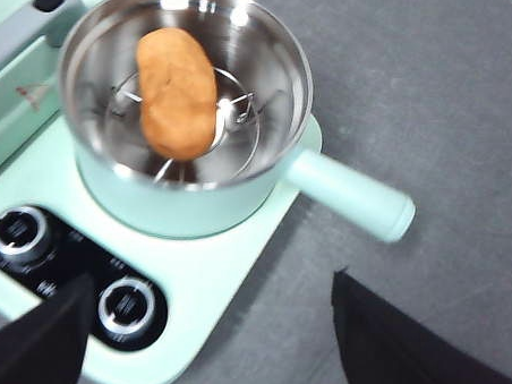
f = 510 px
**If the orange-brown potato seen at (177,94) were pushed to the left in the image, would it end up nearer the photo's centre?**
no

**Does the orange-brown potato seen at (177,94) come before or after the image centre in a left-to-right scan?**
before

